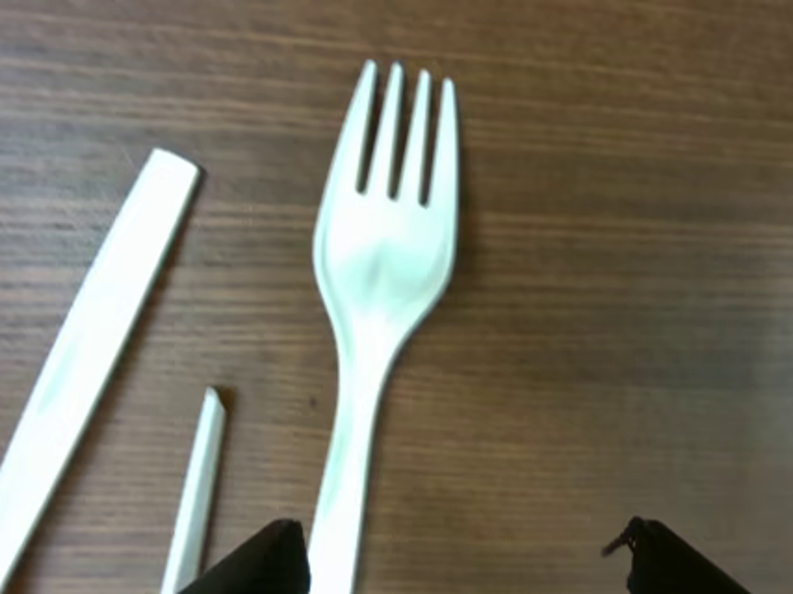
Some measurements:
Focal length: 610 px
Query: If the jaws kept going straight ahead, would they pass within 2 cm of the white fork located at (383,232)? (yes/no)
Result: no
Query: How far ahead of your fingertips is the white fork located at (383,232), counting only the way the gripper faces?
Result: approx. 5.4 cm
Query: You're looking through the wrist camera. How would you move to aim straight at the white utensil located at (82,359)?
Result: left 8.0 cm and up 1.3 cm
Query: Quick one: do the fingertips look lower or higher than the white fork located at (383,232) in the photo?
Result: lower
